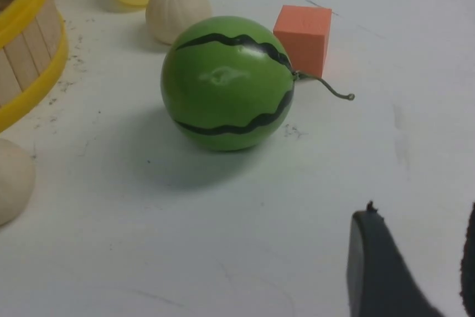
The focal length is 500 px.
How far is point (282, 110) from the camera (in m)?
0.268
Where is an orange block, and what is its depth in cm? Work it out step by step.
Position in the image: (300, 30)
Edges: (296, 69), (304, 6)
Apparent span = sqrt((304 - 296)^2 + (69 - 6)^2) = 64 px
Actual span ≈ 4.2 cm
Depth = focal length * actual span / apparent span = 500 * 4.2 / 64 = 32.8 cm
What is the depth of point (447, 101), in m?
0.314
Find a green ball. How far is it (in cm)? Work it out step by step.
Position in the image: (227, 68)
Edges: (197, 23), (257, 143)
Apparent span = sqrt((257 - 197)^2 + (143 - 23)^2) = 134 px
Actual span ≈ 7.2 cm
Depth = focal length * actual span / apparent span = 500 * 7.2 / 134 = 26.9 cm
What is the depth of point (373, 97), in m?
0.322
